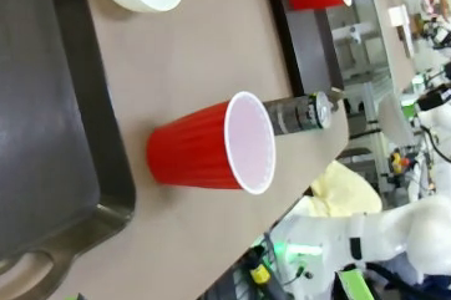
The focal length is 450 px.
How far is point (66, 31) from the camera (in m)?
0.380
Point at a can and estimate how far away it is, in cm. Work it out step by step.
Pixel: (298, 113)
Opposite edges: (295, 97), (302, 131)
Apparent size = sqrt((302 - 295)^2 + (131 - 97)^2) = 35 px
True size ≈ 4.7 cm
Distance from the camera = focal length * true size / apparent size = 450 * 4.7 / 35 = 60.4 cm
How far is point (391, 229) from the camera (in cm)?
89.4
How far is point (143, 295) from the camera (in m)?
0.414
